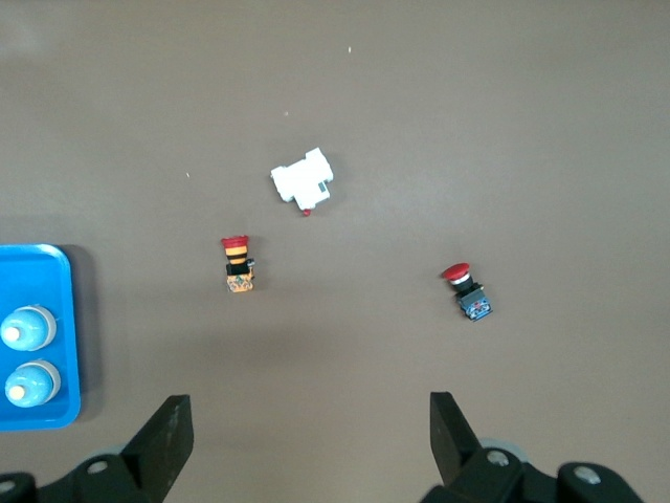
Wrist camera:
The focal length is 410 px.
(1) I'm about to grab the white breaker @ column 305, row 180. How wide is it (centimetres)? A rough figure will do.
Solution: approx. 8 centimetres
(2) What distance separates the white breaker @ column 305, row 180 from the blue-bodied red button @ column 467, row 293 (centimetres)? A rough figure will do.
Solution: approx. 28 centimetres
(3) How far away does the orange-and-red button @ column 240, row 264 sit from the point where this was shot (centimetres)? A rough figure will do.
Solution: approx. 57 centimetres
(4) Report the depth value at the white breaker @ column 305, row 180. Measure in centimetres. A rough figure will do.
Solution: approx. 55 centimetres
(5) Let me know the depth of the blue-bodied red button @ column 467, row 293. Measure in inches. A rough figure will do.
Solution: approx. 22 inches
